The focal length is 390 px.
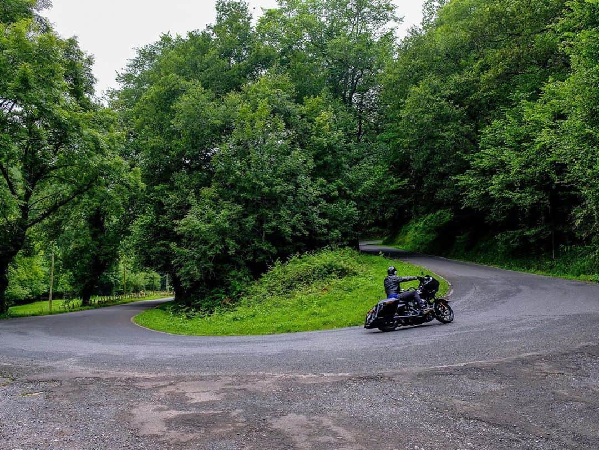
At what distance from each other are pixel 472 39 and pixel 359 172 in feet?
36.1

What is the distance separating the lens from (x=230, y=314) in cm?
1534

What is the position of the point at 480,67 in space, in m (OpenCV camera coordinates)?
(11.17, -9.75, 23.95)

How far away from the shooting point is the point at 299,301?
49.8ft

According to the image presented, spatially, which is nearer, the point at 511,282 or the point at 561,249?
the point at 511,282

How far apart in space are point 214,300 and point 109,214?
12670 millimetres

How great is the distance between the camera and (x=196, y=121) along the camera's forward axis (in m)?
21.9

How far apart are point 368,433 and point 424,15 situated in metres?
44.0

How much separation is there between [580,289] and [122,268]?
5071 centimetres

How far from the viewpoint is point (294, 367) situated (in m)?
6.93

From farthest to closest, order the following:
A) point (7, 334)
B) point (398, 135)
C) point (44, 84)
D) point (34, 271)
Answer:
point (34, 271)
point (398, 135)
point (44, 84)
point (7, 334)

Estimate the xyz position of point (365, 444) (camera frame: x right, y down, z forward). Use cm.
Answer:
(65, 218, 385)

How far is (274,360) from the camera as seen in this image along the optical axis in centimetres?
756

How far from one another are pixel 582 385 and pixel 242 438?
4.74 metres

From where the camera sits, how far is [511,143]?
20266mm

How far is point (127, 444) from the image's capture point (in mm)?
3990

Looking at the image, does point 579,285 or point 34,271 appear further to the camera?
point 34,271

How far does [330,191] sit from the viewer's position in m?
22.7

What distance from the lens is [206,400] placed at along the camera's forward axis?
5.29m

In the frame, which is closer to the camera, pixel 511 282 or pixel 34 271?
pixel 511 282

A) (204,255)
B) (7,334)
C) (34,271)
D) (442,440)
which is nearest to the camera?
(442,440)

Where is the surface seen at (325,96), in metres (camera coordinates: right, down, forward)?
(1.79, -8.91, 26.92)

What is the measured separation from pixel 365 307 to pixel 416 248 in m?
23.8
